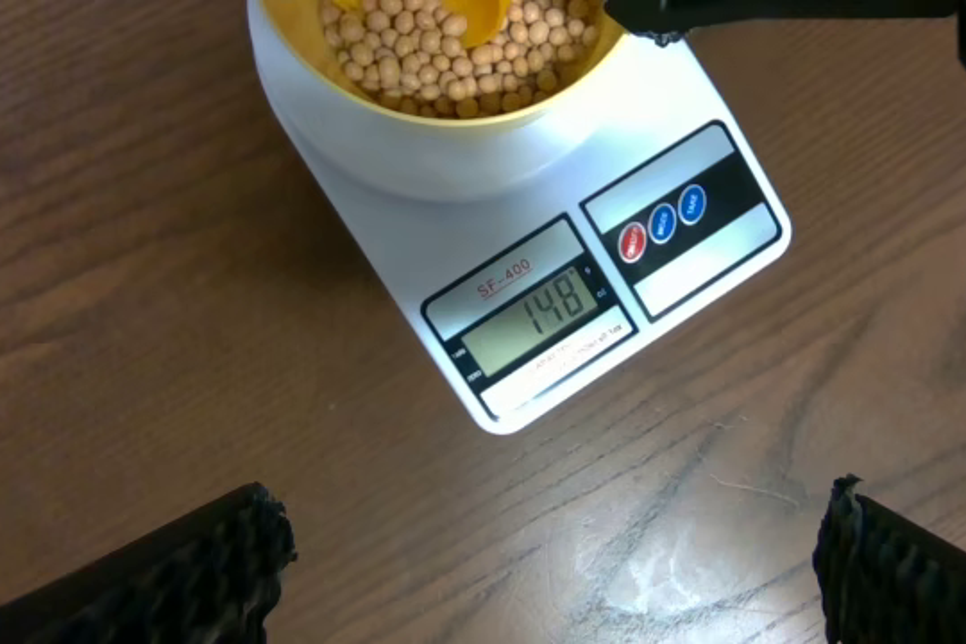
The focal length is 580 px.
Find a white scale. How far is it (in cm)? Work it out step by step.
Location: (542, 276)
Edge pixels: (385, 282), (705, 76)
Size in the image = sqrt((705 - 385)^2 + (282 - 76)^2) = 381 px
Actual size ≈ 14.9 cm
Depth = focal length * actual size / size in the image = 580 * 14.9 / 381 = 22.7 cm
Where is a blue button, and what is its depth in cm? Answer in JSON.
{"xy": [693, 197], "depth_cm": 23.0}
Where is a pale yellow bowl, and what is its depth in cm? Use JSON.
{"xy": [315, 59], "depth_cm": 16.7}
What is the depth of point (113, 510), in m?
0.227
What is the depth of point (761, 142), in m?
0.253
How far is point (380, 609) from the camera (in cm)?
23.3
